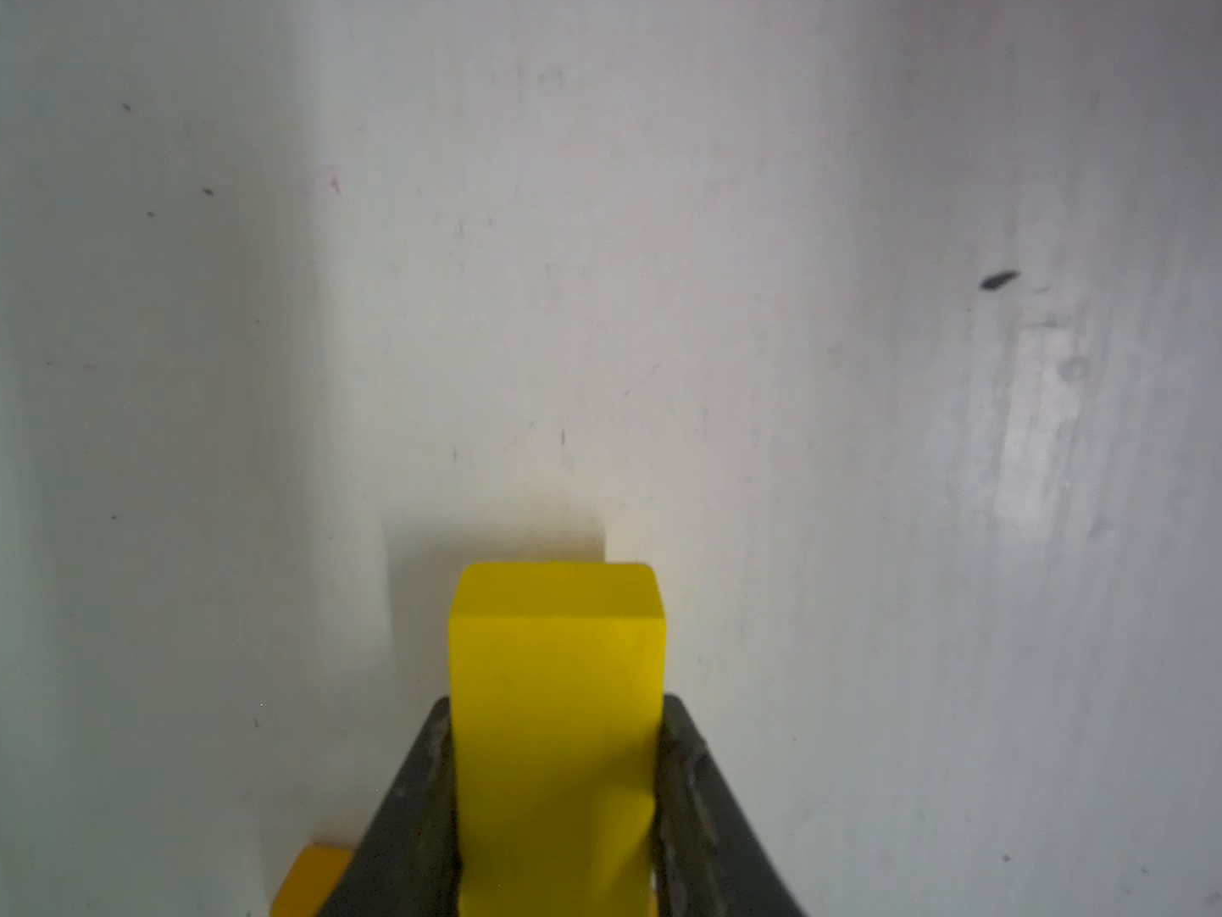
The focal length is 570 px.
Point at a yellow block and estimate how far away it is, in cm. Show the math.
Position in the image: (557, 632)
Endpoints: (453, 740), (656, 740)
Span in pixels = 656 - 453 = 203 px
Real span ≈ 2.9 cm
Distance from the camera = focal length * real span / span in pixels = 570 * 2.9 / 203 = 8.1 cm
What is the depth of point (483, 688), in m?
0.08
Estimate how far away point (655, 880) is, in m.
0.09
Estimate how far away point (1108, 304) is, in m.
0.08
